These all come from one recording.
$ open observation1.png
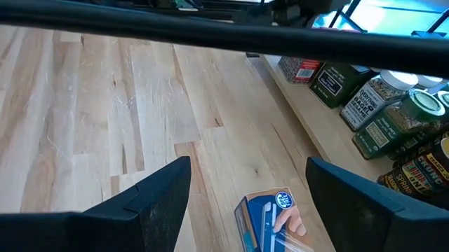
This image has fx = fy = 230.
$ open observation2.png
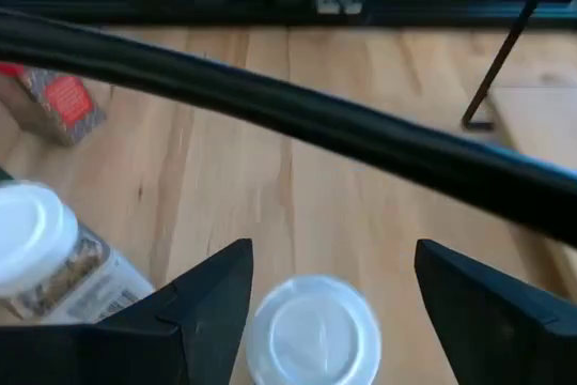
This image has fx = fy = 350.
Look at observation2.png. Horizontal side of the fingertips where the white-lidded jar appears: left
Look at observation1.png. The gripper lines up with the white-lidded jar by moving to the right.
